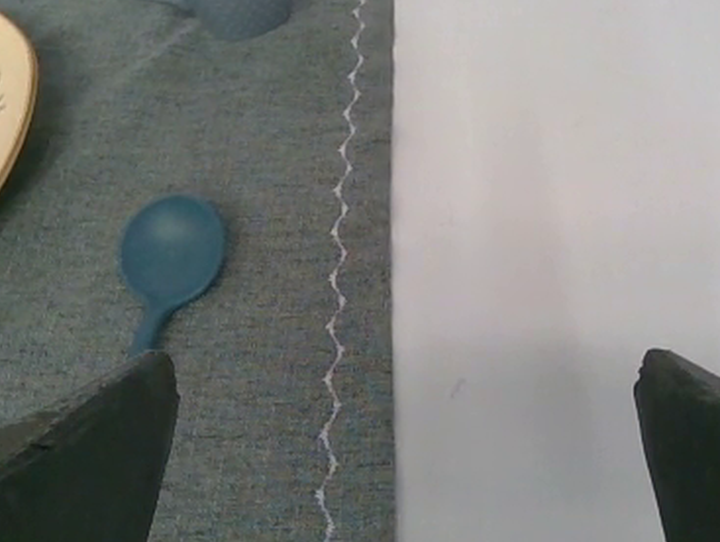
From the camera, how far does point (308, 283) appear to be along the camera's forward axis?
11.62 inches

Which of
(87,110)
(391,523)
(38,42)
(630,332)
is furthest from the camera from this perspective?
(38,42)

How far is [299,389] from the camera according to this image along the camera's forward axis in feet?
0.886

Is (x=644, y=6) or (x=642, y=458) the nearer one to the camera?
(x=642, y=458)

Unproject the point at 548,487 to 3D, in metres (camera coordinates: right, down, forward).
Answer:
(0.061, 0.070, 0.243)

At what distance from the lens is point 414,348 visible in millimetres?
276

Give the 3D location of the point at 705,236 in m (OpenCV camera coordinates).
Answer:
(0.137, -0.014, 0.294)

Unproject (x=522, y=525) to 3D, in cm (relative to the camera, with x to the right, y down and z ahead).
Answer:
(5.1, 8.0, 23.7)

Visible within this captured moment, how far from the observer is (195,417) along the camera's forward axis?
268 mm

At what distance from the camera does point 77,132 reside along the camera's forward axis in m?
0.352

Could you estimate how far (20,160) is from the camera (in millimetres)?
344

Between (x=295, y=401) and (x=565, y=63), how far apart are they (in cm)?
20.7

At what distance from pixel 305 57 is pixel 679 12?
0.188 meters

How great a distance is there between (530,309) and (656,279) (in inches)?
1.99

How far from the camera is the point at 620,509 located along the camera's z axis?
23.6 cm

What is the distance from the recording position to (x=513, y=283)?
0.288 meters

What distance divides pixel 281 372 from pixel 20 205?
141 mm

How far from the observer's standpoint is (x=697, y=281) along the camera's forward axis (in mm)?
282

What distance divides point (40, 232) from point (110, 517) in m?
0.229

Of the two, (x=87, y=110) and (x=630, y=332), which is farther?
(x=87, y=110)

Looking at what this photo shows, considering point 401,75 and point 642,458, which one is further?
point 401,75

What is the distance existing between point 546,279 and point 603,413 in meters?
0.057

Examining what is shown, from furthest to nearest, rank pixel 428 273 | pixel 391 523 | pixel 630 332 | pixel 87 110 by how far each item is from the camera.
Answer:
1. pixel 87 110
2. pixel 428 273
3. pixel 630 332
4. pixel 391 523
